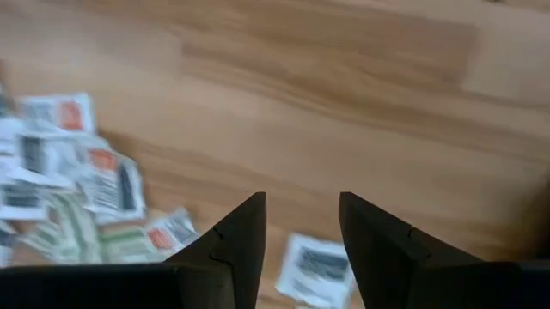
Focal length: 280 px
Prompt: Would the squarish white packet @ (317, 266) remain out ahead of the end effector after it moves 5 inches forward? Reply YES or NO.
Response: NO

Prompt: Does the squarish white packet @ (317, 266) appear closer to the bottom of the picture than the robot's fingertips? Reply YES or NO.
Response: YES

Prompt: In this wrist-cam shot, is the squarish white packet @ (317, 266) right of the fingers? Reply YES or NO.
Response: YES

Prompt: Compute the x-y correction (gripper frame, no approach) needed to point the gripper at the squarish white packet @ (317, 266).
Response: 0.6 inches right, 3.4 inches down

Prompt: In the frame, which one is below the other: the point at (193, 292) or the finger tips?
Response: the point at (193, 292)

